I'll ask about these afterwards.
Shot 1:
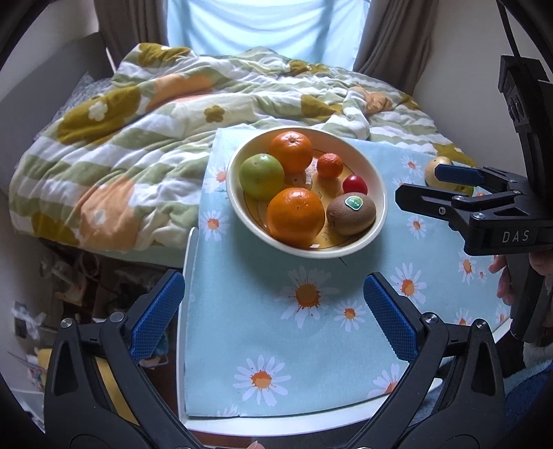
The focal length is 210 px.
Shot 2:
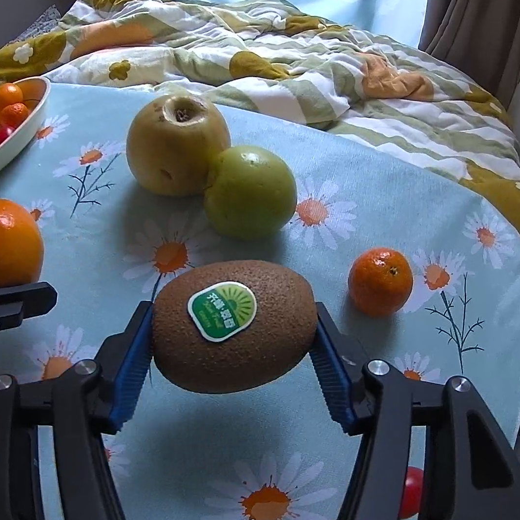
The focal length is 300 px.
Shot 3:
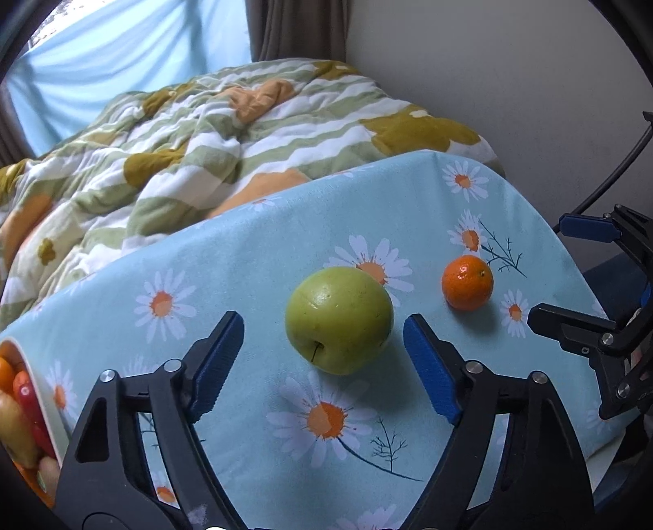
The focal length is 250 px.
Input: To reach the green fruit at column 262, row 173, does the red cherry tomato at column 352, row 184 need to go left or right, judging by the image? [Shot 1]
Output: left
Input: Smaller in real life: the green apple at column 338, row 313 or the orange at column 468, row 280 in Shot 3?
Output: the orange
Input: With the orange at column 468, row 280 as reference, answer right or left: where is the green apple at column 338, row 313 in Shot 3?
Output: left
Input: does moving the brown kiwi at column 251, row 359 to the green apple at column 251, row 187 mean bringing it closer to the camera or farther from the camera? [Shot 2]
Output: farther
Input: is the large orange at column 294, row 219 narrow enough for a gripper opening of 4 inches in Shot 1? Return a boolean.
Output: true
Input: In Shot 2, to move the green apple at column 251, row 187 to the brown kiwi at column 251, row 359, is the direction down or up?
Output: down
